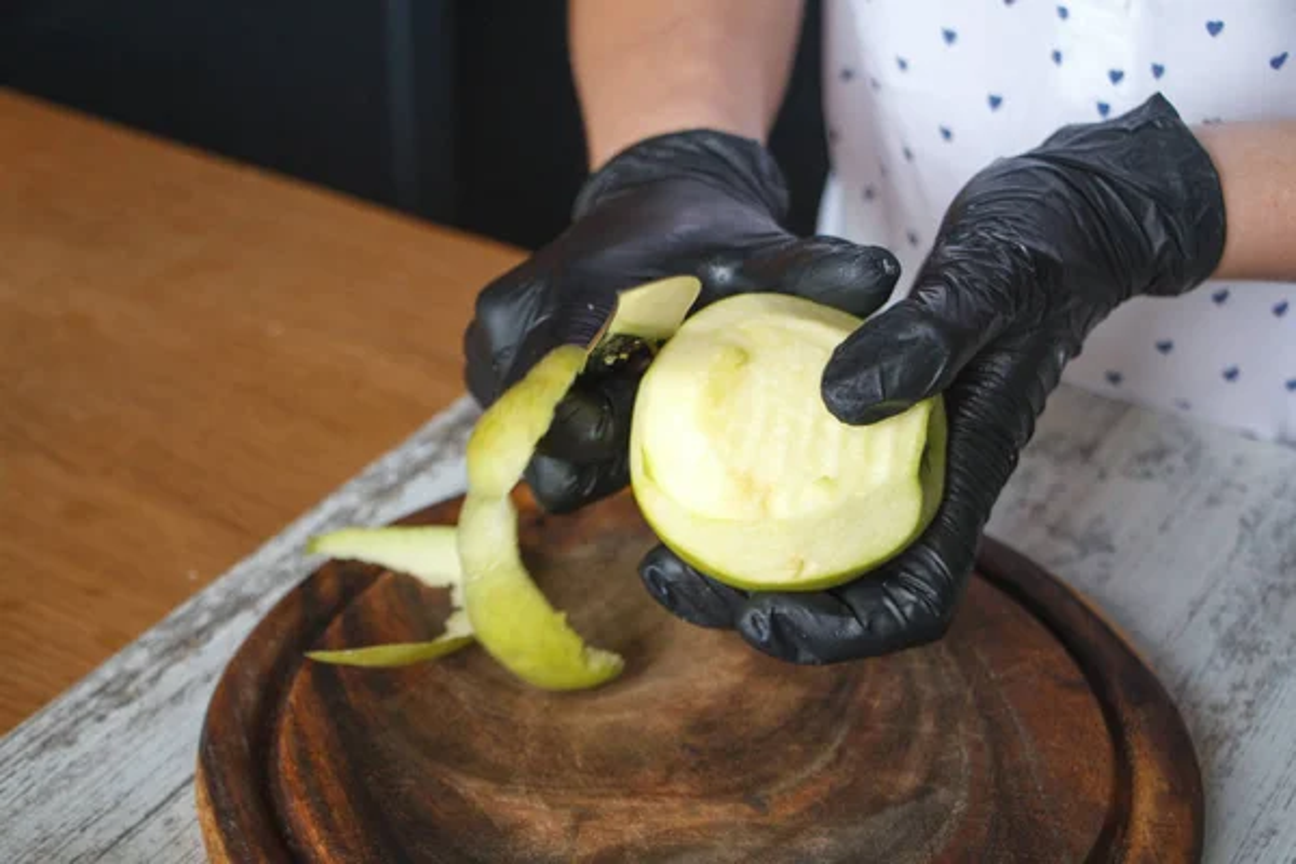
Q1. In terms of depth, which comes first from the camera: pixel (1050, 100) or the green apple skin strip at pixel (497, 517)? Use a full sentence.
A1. Of pixel (1050, 100) and the green apple skin strip at pixel (497, 517), nearest the camera position is the green apple skin strip at pixel (497, 517).

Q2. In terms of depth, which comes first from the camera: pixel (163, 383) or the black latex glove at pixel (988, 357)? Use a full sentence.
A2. Of pixel (163, 383) and the black latex glove at pixel (988, 357), nearest the camera position is the black latex glove at pixel (988, 357).

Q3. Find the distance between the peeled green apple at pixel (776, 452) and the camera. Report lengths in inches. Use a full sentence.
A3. The peeled green apple at pixel (776, 452) sits 22.0 inches from the camera.

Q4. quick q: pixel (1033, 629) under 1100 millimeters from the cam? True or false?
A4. true

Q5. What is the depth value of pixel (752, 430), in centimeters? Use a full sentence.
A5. From the viewpoint of this photo, pixel (752, 430) is 56.0 centimeters away.

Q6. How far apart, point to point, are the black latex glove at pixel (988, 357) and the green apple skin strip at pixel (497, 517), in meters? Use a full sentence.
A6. The distance separating the black latex glove at pixel (988, 357) and the green apple skin strip at pixel (497, 517) is roughly 0.135 meters.

